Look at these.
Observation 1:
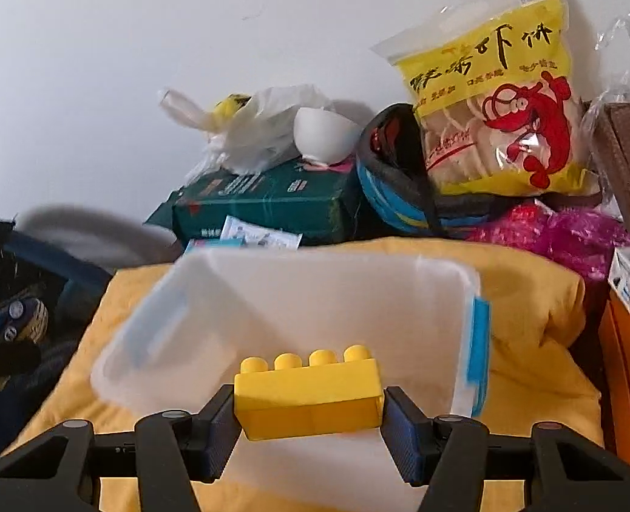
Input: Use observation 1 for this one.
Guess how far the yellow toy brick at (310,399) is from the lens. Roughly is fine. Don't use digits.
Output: twelve centimetres
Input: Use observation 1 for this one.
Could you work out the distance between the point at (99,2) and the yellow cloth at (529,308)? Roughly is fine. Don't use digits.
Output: eighty-three centimetres
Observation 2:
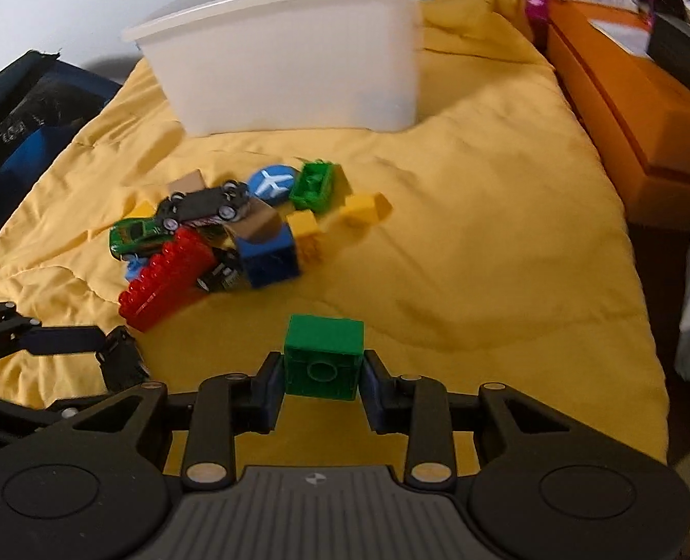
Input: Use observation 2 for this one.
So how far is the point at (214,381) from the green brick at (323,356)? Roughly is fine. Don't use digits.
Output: five centimetres
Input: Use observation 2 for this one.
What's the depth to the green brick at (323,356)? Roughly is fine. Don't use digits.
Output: thirteen centimetres
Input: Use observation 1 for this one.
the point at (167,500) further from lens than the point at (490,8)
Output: no
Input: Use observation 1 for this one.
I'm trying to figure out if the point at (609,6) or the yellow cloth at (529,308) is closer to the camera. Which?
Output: the yellow cloth at (529,308)
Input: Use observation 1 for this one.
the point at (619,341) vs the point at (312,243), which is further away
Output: the point at (312,243)
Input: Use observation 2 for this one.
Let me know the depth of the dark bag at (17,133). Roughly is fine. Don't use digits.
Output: seventy-four centimetres
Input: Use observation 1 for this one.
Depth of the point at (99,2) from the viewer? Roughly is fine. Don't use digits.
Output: sixty-seven centimetres
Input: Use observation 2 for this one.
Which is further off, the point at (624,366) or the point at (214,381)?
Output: the point at (624,366)
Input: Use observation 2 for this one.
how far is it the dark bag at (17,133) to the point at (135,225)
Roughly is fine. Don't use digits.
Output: one hundred two centimetres
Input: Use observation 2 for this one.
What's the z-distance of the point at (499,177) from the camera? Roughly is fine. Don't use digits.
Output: twenty-five centimetres
